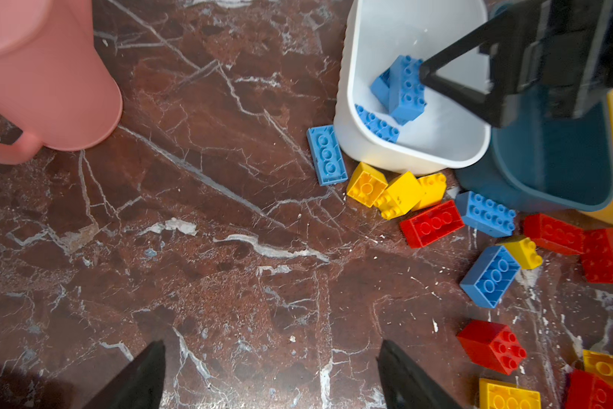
A crop window is centered on the blue brick at (486, 281). To re-center it on the yellow block at (366, 186), which way should it slide, right or left?
Answer:
left
Someone sees this photo reflected in a mirror. Which half, right or left, should they look at to find the small yellow brick at (431, 182)?
Answer:
left
If a sheet were pulled sideways across the picture so it covered the yellow block at (366, 186) before the blue brick at (486, 281), which side would it come from, right or left?
Answer:
left
If someone looks at this photo as it is, which side, left or right, should they search for the small yellow brick at (431, 182)?
Answer:
right
